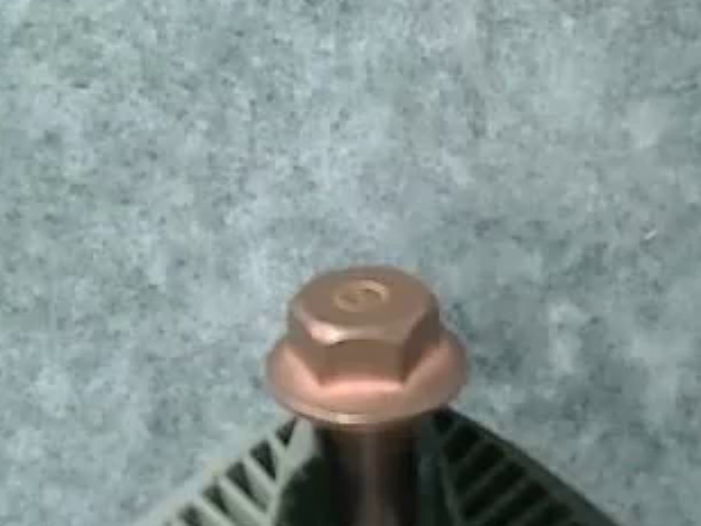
farther-by pixel (499, 226) vs the copper-coloured flange-head bolt at (369, 349) (centimetres): 3.5
pixel (42, 48) camera distance (centimetres): 15.3
camera depth of pixel (458, 94) (centimetres): 14.9
sensor-to-pixel (317, 3) distance (centimetres): 15.2
